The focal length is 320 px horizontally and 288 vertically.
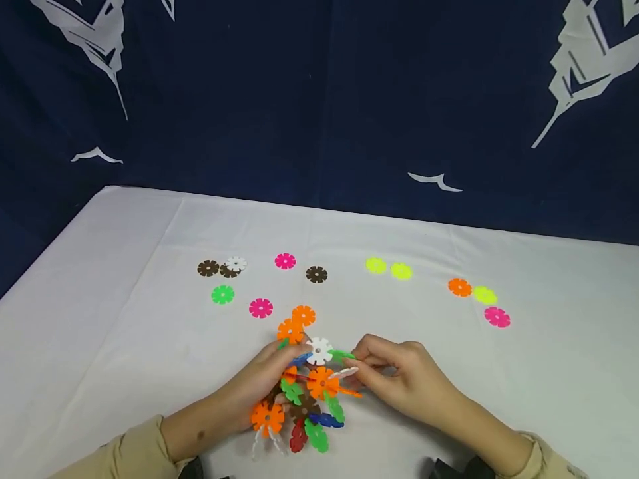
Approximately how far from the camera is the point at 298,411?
0.309 meters

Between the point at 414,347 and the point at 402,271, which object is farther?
the point at 402,271

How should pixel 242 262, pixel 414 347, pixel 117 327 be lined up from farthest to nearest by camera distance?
pixel 242 262
pixel 117 327
pixel 414 347

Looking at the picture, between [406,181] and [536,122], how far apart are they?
0.557 ft

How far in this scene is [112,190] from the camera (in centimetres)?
56.0

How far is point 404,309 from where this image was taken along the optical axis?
1.515 ft

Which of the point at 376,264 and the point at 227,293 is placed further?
the point at 376,264

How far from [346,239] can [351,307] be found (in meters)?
0.140

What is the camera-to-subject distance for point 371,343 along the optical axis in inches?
12.41

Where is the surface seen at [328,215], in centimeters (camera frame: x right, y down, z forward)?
(1.5, -4.9, 57.9)

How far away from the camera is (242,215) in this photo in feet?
1.816

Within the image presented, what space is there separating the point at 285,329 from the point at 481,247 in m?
0.381

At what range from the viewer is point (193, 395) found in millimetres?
345

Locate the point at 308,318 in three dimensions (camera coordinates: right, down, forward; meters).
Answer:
(-0.016, 0.119, 0.433)

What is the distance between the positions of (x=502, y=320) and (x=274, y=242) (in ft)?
1.139

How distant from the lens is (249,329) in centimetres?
41.2

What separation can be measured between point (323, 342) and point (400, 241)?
0.274 m

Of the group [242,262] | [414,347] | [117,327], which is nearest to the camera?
[414,347]

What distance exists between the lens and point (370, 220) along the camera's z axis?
22.79 inches

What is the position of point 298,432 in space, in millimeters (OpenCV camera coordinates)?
(-20, 199, 294)

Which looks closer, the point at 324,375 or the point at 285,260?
the point at 324,375

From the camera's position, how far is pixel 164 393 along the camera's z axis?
0.340 metres

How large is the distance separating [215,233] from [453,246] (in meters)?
0.398
